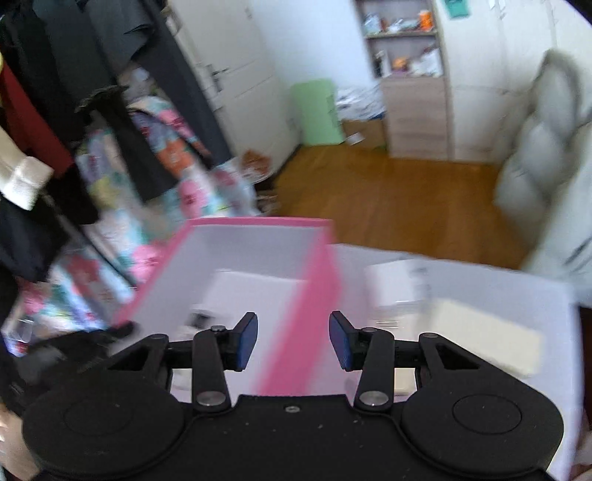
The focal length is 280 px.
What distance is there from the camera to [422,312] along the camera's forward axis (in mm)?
277

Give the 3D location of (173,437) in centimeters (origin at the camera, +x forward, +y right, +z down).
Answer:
(4.2, -2.4, 3.5)

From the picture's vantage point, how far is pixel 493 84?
1.082 m

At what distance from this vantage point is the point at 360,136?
6.393 feet

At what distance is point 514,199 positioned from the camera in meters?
0.653

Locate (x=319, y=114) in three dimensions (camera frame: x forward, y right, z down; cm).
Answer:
(210.2, 21.0, -119.4)

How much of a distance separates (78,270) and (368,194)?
1551 millimetres

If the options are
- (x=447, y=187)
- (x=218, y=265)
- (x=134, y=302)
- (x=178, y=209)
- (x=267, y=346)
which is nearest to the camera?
(x=134, y=302)

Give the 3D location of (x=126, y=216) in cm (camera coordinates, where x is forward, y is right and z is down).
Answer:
(74.2, -52.1, -12.6)

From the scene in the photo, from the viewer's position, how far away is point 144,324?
29.8 cm

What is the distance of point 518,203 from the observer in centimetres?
63.7

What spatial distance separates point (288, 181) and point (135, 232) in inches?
54.87

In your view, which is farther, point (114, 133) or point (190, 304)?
point (114, 133)

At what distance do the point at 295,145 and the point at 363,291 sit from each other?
2229 mm

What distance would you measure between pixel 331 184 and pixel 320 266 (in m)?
1.661

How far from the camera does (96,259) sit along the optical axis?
2.433 ft

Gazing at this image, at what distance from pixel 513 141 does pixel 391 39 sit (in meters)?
1.127

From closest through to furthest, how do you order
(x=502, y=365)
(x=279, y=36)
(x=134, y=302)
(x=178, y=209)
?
(x=502, y=365)
(x=134, y=302)
(x=178, y=209)
(x=279, y=36)

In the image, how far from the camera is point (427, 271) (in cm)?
33.1

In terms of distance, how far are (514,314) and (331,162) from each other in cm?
194.9

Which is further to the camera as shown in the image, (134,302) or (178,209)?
(178,209)

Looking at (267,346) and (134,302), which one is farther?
(267,346)

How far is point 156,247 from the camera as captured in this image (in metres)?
0.855
